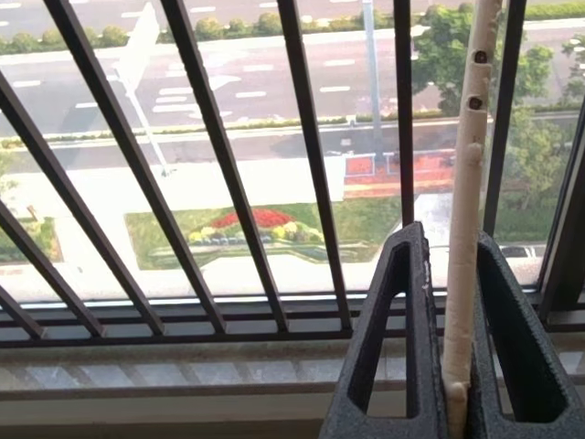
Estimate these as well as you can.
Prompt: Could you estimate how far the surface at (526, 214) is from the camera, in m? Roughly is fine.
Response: 0.99

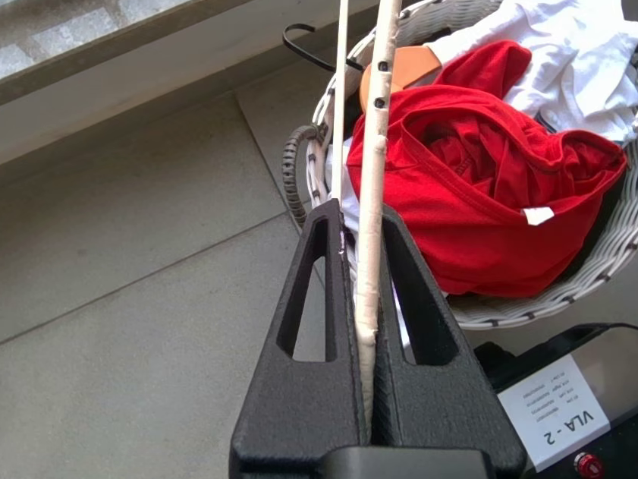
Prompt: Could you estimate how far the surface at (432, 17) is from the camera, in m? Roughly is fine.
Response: 0.56

